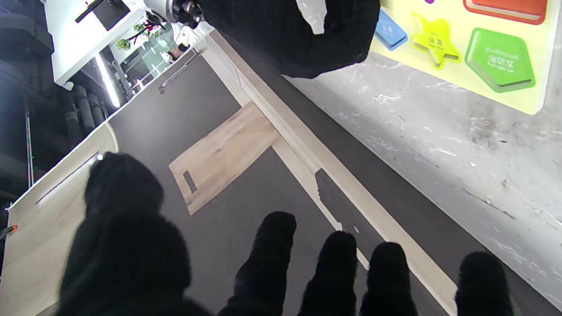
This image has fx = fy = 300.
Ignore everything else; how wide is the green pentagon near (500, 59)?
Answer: About 4.5 cm.
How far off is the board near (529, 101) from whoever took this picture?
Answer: About 19.5 cm from the camera.
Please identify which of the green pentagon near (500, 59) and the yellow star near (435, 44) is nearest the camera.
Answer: I'd say the green pentagon.
